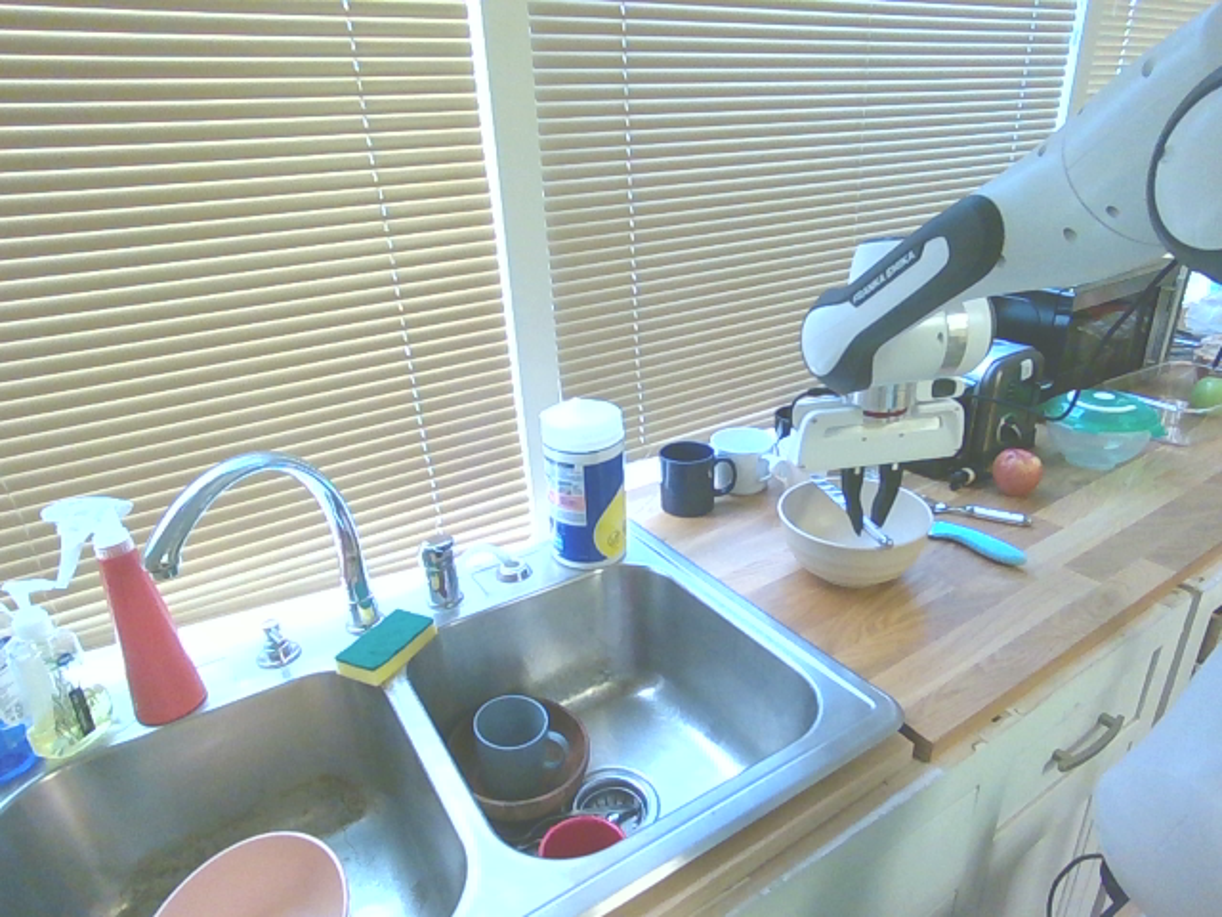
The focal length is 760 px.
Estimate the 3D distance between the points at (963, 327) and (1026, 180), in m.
0.195
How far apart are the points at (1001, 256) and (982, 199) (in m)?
0.043
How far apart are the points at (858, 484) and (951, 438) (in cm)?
11.5
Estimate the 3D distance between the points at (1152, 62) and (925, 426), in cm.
47.6
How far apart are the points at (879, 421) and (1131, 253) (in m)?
0.362
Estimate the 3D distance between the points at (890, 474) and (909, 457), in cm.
3.0
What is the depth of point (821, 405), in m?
0.840
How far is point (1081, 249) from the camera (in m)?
0.492
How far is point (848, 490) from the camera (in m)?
0.882
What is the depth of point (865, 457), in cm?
85.9
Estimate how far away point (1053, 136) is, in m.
0.501
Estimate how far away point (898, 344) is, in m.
0.678
